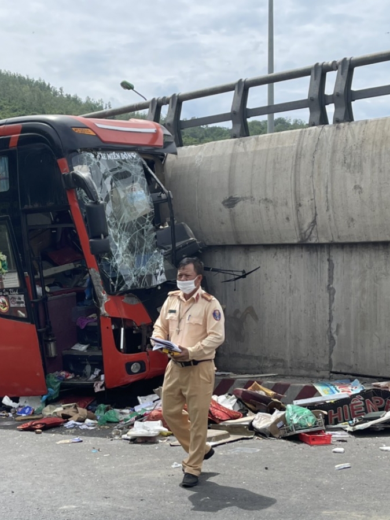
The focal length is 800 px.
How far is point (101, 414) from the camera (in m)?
9.281
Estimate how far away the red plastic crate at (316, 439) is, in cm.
749.6
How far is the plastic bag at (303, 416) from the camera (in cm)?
768.0
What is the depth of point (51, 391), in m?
9.672
